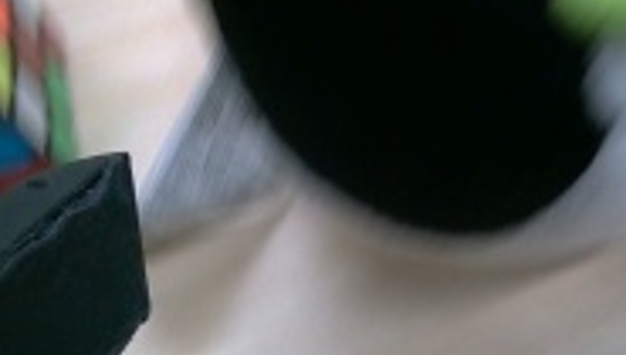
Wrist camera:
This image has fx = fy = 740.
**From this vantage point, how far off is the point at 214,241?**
About 20.2 centimeters.

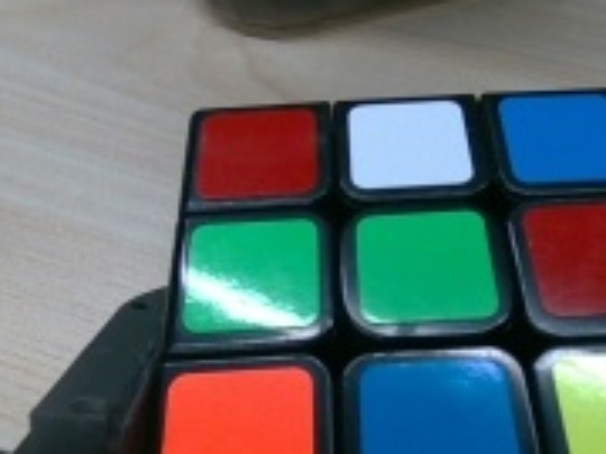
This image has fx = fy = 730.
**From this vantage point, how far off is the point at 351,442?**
About 6.0 centimeters.

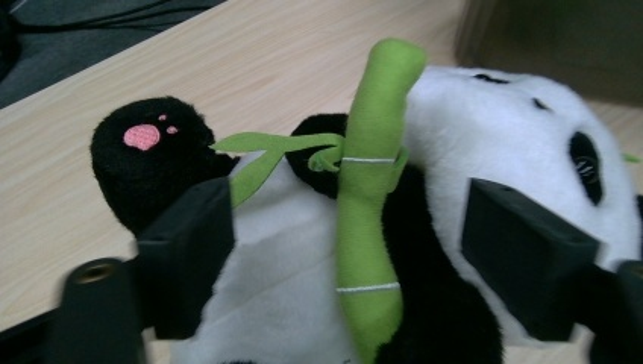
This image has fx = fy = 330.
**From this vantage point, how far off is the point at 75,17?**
About 131.5 centimeters.

